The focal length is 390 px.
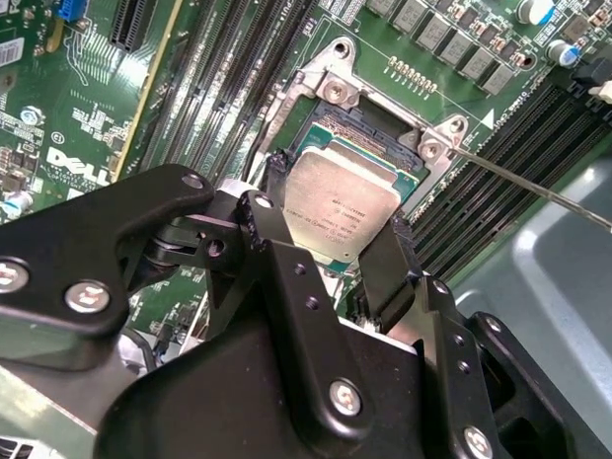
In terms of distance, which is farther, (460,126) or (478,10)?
(460,126)

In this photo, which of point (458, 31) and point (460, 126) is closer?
point (458, 31)

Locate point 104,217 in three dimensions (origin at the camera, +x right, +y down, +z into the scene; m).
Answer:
(-0.040, -0.002, 0.078)

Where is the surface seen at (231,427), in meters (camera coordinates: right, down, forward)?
(-0.011, 0.029, 0.056)

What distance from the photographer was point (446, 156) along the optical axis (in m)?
0.163

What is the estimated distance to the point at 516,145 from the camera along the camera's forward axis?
0.530ft

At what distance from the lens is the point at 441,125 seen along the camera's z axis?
0.156m

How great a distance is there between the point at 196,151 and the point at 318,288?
102 millimetres

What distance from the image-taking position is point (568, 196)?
0.579 ft

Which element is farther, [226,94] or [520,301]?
[520,301]

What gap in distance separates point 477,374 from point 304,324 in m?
0.043

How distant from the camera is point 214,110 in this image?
0.498ft

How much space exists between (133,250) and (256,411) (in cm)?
4.9

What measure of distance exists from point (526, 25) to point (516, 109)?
0.101ft

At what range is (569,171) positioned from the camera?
0.552 ft

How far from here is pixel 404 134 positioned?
157 millimetres

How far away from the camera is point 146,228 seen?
0.087 meters

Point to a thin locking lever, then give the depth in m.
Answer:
(533,189), 0.119 m
